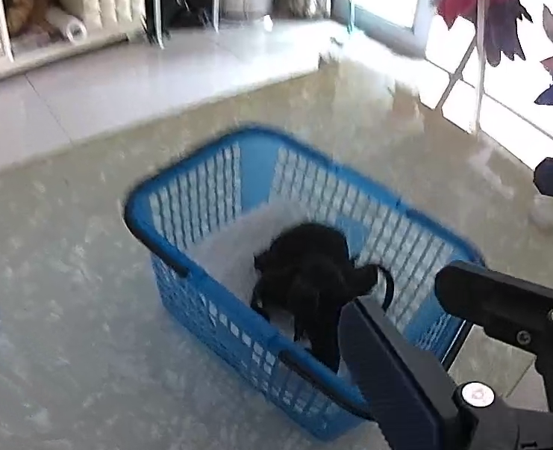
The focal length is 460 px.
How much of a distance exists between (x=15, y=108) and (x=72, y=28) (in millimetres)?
403

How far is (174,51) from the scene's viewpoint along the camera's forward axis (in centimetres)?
167.0

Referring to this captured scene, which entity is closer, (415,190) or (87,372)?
(87,372)

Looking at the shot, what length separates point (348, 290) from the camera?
1.145 ft

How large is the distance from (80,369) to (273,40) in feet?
5.78

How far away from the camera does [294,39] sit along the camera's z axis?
6.219ft

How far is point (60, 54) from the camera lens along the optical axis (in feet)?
5.07

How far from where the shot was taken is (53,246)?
0.45m

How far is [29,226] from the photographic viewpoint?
0.46 metres

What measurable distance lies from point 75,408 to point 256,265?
198 mm

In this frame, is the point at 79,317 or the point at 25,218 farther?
the point at 25,218

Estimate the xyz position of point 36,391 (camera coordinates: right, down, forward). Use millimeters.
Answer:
(-197, 151, 339)

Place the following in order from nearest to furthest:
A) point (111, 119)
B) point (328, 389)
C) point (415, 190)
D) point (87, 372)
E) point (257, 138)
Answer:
point (328, 389) < point (87, 372) < point (257, 138) < point (415, 190) < point (111, 119)

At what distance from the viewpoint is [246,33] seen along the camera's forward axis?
6.138 feet

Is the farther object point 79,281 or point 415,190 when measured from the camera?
point 415,190

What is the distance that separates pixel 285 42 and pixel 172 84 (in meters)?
0.61

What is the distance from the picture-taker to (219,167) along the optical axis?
16.22 inches

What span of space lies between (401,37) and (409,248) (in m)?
1.85

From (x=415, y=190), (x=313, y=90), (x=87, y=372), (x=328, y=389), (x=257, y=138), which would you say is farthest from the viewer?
(x=313, y=90)

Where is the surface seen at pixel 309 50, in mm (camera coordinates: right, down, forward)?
(161, -720, 1836)

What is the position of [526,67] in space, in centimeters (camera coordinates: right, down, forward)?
(109.1, -59.4, 164.3)

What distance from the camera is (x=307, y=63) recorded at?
5.709 ft

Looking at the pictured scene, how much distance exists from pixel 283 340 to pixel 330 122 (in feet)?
1.50
